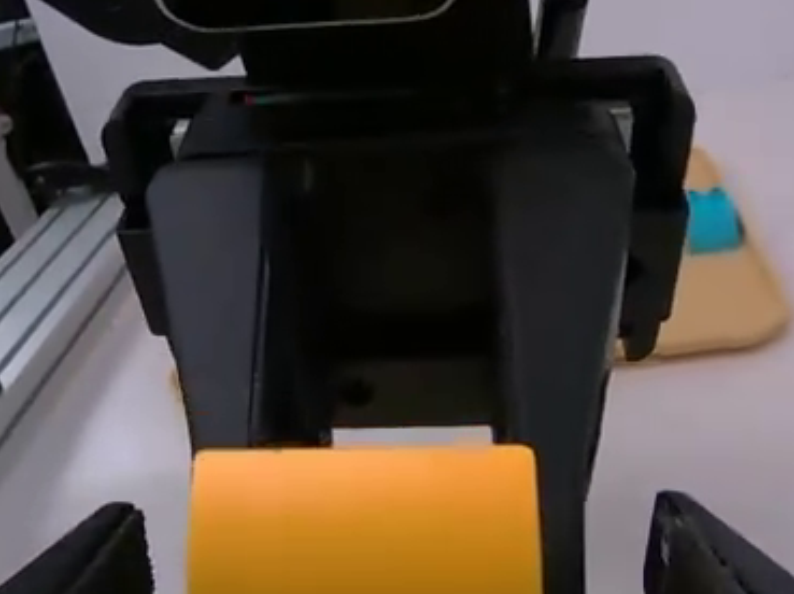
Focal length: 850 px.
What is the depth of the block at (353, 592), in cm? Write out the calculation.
Actual size ≈ 3.1 cm
Edges: (188, 592), (541, 592)
Apparent size = 541 - 188 = 353 px
Distance = focal length * actual size / apparent size = 850 * 3.1 / 353 = 7.5 cm
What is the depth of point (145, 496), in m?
0.47
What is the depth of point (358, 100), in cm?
14.0
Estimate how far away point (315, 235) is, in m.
0.14
